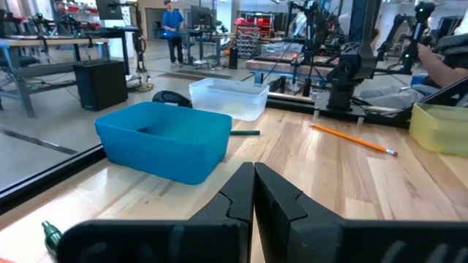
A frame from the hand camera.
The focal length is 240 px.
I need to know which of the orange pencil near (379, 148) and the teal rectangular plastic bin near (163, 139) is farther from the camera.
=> orange pencil
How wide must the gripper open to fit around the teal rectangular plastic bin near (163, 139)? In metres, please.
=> 0.195
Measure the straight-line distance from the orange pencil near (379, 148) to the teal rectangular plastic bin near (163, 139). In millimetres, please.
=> 402
